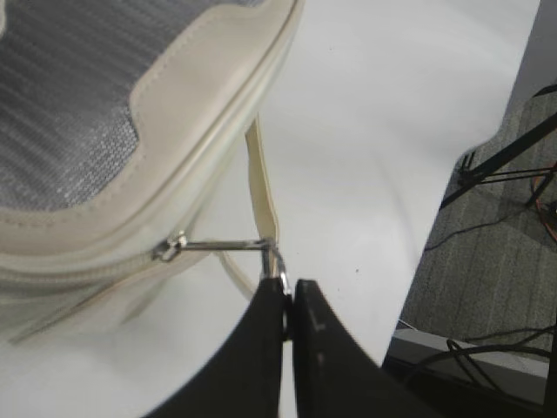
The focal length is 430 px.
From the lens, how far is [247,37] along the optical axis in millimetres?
142

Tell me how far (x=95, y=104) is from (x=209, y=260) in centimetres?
14.6

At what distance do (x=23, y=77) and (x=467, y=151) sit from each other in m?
0.313

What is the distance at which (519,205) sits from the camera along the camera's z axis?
137.1cm

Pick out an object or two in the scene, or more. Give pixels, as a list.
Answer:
- zipper (104, 276)

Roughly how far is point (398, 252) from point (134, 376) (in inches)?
6.91

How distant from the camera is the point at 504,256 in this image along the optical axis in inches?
50.46

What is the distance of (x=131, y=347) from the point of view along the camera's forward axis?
0.222m

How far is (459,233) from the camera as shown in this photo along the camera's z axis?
1.274 metres

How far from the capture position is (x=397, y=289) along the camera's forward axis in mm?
276

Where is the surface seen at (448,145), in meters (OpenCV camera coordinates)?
(0.133, -0.038, 0.337)

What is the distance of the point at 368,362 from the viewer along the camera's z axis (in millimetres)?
78

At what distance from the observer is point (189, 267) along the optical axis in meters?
0.246

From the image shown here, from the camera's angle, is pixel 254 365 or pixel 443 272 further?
pixel 443 272

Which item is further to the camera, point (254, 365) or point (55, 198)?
point (55, 198)

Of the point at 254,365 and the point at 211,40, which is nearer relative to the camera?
the point at 254,365

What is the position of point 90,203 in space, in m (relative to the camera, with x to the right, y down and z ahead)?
(-0.048, 0.002, 0.110)

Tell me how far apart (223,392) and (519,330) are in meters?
1.357
